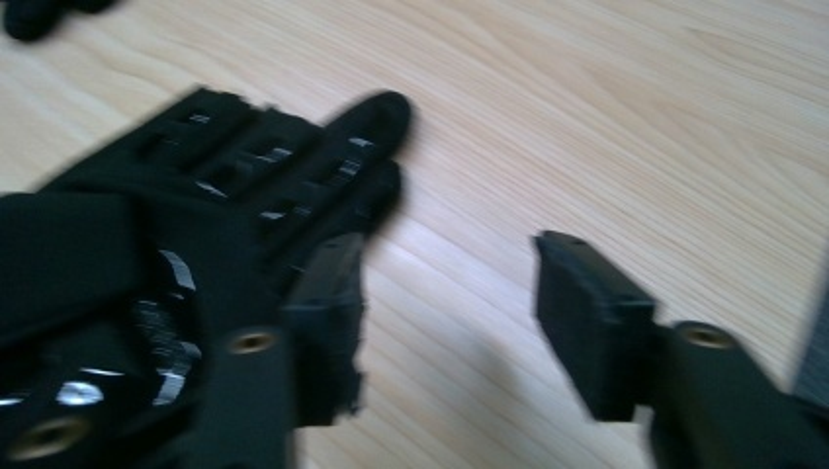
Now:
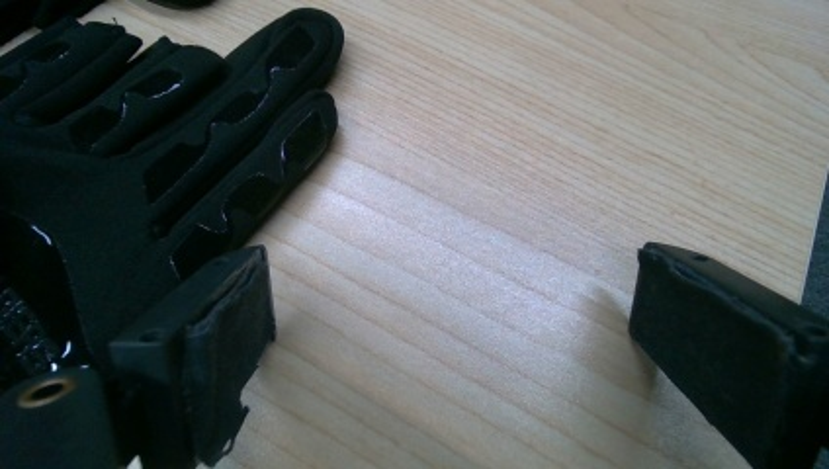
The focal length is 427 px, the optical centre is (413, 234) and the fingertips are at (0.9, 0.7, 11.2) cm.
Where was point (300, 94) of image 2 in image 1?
[376, 163]
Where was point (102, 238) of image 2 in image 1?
[223, 271]
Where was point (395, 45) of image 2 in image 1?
[459, 124]
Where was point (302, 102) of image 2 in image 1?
[377, 170]
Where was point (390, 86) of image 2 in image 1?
[451, 160]
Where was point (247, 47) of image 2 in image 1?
[338, 122]
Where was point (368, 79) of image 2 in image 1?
[433, 151]
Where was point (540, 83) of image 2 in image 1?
[577, 167]
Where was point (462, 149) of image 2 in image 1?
[506, 220]
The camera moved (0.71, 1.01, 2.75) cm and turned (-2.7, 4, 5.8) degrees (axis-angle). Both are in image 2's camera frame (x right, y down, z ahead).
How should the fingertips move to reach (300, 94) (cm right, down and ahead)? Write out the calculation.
In image 1: (376, 163)
Lens distortion: small
Corrected for the turn = (376, 163) rotated by (2.7, -4, -5.8) degrees = (337, 147)
Parallax in y = 147 - 94 = 53 px
Pixels from centre = 147 - 234 = -87 px
Depth = (focal length * move down - pixels from centre * move ahead) / parallax = (427 * 1.01 - (-87) * 2.75) / 53 = (431.27 - (-239.25)) / 53 = 670.52 / 53 = 12.7 cm
Right of the camera = (x - centre x) * depth / focal length = (300 - 413) * 12.7 / 427 = -3.4 cm
Down from the camera = (y - centre y) * depth / focal length = (94 - 234) * 12.7 / 427 = -4.2 cm
Offset = (right, down, depth) - fingertips = (-3.4, -4.2, 12.7) - (0.9, 0.7, 11.2) = (-4.3, -4.9, 1.5) cm
Is that point where the fingertips would close? no
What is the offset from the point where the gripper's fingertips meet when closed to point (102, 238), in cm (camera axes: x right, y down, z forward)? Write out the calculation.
In image 1: (223, 271)
Lens distortion: small
Corrected for the turn = (223, 271) rotated by (2.7, -4, -5.8) degrees = (191, 273)
Parallax in x = 191 - 102 = 89 px
Pixels from centre = 191 - 413 = -222 px
Depth = (focal length * move right - pixels from centre * move ahead) / parallax = (427 * 0.71 - (-222) * 2.75) / 89 = (303.17 - (-610.5)) / 89 = 913.67 / 89 = 10.3 cm
Right of the camera = (x - centre x) * depth / focal length = (102 - 413) * 10.3 / 427 = -7.5 cm
Down from the camera = (y - centre y) * depth / focal length = (238 - 234) * 10.3 / 427 = 0.1 cm
Offset = (right, down, depth) - fingertips = (-7.5, 0.1, 10.3) - (0.9, 0.7, 11.2) = (-8.4, -0.6, -0.9) cm
Is that point where the fingertips would close? no
